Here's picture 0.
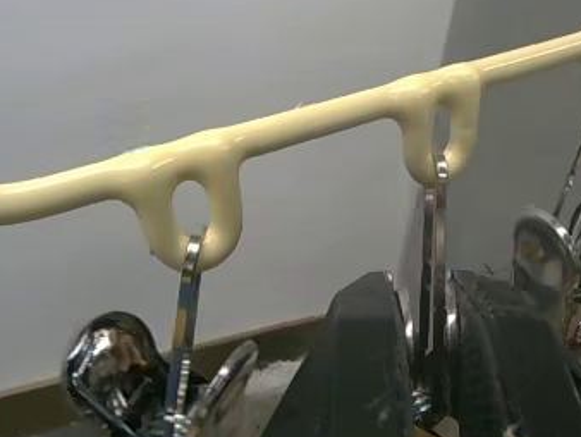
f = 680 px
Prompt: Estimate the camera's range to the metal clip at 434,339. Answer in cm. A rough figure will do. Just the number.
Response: 9

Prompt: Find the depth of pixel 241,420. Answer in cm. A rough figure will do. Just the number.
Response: 9

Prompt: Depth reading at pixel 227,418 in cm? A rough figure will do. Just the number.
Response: 10

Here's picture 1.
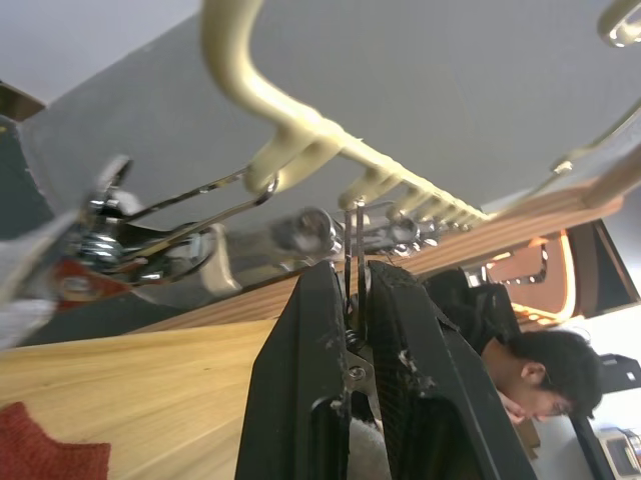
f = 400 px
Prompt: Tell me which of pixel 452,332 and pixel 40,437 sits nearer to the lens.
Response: pixel 452,332

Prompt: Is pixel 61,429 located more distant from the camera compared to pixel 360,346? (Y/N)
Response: Y

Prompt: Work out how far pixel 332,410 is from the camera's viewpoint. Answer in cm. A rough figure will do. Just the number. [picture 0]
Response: 7

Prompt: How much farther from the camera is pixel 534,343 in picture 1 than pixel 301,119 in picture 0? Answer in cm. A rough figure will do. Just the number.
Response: 75

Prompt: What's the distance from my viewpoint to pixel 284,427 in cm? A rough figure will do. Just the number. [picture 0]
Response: 7

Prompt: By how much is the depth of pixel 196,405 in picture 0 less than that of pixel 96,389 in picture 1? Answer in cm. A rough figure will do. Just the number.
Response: 18

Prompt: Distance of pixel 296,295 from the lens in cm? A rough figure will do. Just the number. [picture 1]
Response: 8

